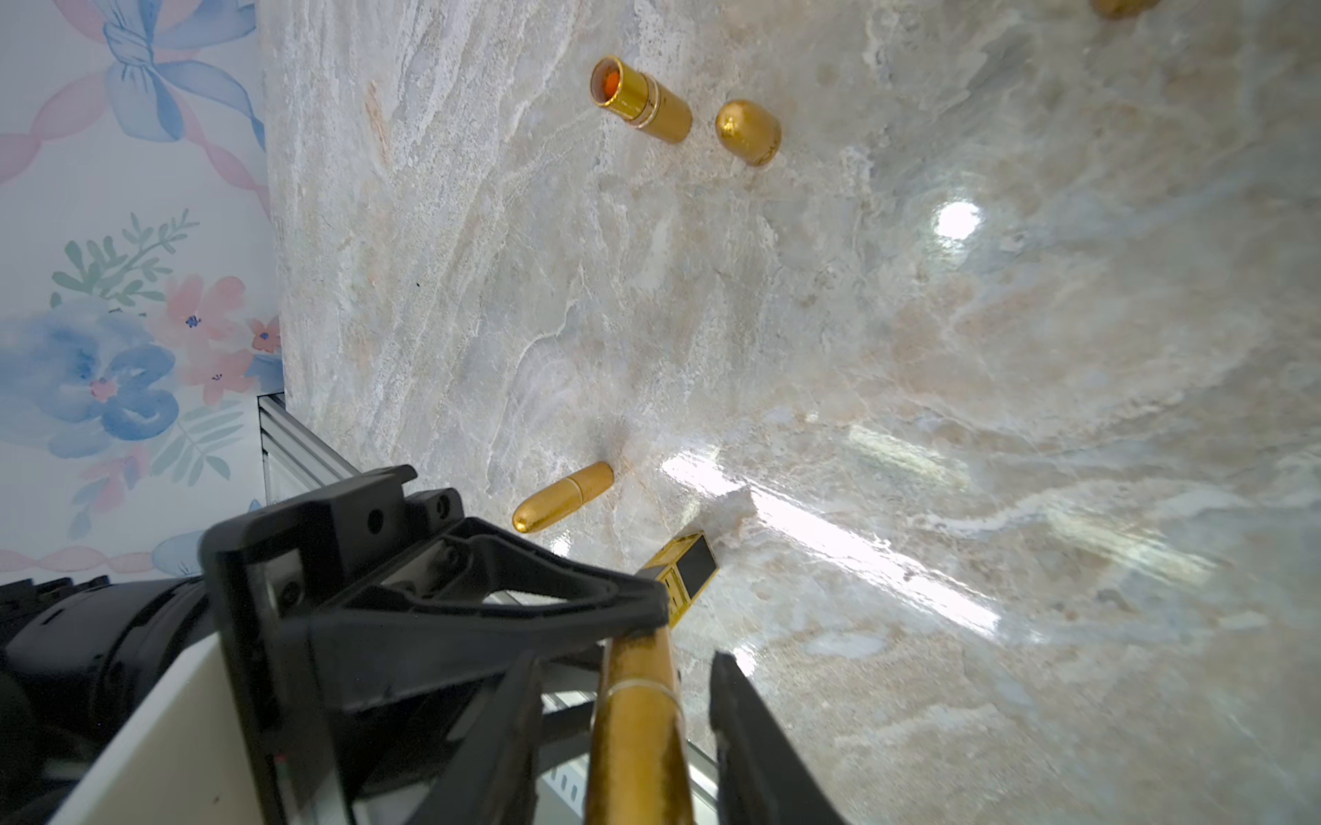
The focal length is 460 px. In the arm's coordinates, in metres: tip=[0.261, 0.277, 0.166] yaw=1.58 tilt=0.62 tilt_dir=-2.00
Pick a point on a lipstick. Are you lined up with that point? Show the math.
Lipstick: pixel (635, 736)
Going straight down, the gripper lands at: (812, 466)
Error right in the image ≈ 0.008 m, after correcting for the viewing angle (in raw pixels, the point is left of the landing spot)
Error up in the image ≈ 0.000 m
Image right, in the arm's axes = (cos(yaw), sin(yaw)) = (cos(1.58), sin(1.58)) = (-0.009, 1.000)
Image up, in the arm's axes = (-sin(yaw), cos(yaw)) = (-1.000, -0.009)
Move = error right × image right + error up × image up = 0.008 × (-0.009, 1.000) + 0.000 × (-1.000, -0.009) = (0.000, 0.008) m
Goal = tip + move = (0.261, 0.277) + (0.000, 0.008) = (0.261, 0.285) m
Distance to move = √(0.000² + 0.008²) = 0.008 m
Lined up (within 0.02 m)? 0.008 < 0.02, so yes
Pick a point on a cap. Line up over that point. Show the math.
Cap: pixel (748, 133)
Going straight down, the gripper lands at: (812, 466)
Error right in the image ≈ -0.027 m
Error up in the image ≈ 0.133 m
Image right, in the arm's axes = (cos(yaw), sin(yaw)) = (cos(1.58), sin(1.58)) = (-0.009, 1.000)
Image up, in the arm's axes = (-sin(yaw), cos(yaw)) = (-1.000, -0.009)
Move = error right × image right + error up × image up = -0.027 × (-0.009, 1.000) + 0.133 × (-1.000, -0.009) = (-0.133, -0.028) m
Goal = tip + move = (0.261, 0.277) + (-0.133, -0.028) = (0.128, 0.249) m
Distance to move = √((-0.133)² + (-0.028)²) = 0.136 m
Already lined up (within 0.02 m)? 0.136 ≥ 0.02, so no
